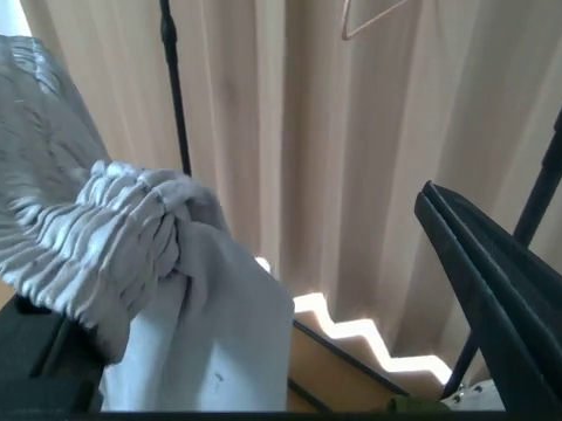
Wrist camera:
the surface at <546, 102>-to-surface at <397, 366> depth gap = 38.9cm
distance from camera to the surface at <443, 331> = 92.0cm
estimated depth of the surface at <392, 379> = 94.0cm
lens-to-surface at <369, 264> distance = 94.1cm
the surface at <196, 102> z-depth = 99.4cm
